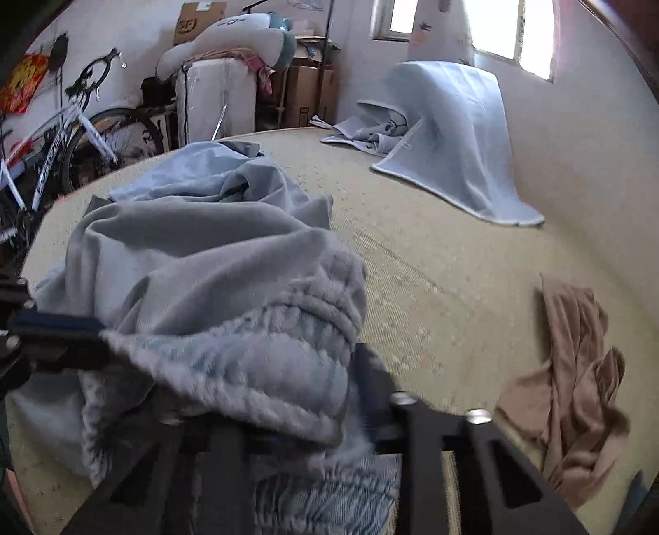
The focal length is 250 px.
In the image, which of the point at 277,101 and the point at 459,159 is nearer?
the point at 459,159

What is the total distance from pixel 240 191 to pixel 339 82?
52.67 inches

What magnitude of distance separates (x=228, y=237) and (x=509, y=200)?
0.809m

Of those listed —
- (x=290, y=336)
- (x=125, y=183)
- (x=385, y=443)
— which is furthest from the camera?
(x=125, y=183)

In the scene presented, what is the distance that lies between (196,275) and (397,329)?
0.198 metres

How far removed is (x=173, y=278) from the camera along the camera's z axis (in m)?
0.138

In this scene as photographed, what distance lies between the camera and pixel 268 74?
2.904ft

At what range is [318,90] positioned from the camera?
3.613 ft

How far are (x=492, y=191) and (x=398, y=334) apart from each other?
56.8 cm

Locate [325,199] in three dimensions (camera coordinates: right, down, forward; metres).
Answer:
(-0.002, -0.109, 0.310)

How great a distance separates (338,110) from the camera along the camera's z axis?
1266 mm

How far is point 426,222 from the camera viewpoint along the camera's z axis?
42.8 cm

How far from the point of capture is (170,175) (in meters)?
0.390

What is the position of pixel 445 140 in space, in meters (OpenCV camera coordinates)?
(0.344, -0.421, 0.588)

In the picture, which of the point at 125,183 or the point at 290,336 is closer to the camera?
the point at 290,336

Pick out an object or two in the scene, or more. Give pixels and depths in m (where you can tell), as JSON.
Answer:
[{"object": "trousers", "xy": [206, 247]}, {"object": "bicycle", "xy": [82, 131]}, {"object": "waistband", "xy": [267, 362], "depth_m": 0.077}, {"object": "pale blue blanket", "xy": [453, 123], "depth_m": 0.548}, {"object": "beige garment", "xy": [576, 370]}]

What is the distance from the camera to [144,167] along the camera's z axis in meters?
0.546

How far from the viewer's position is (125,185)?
45.9cm
